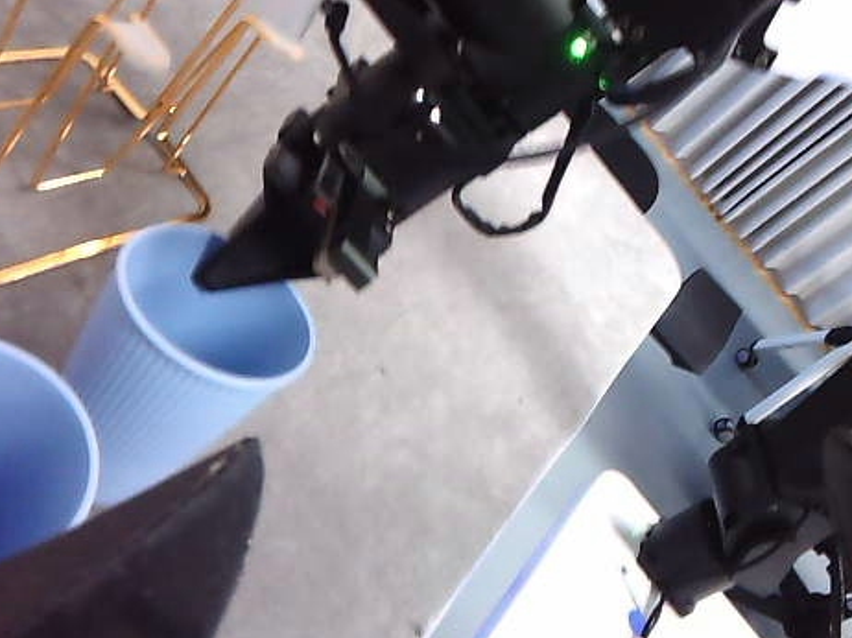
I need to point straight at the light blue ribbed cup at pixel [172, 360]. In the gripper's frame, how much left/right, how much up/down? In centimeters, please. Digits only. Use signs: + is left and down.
[13.5, 5.8]
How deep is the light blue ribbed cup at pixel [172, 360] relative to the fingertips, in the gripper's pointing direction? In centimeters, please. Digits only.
16.1
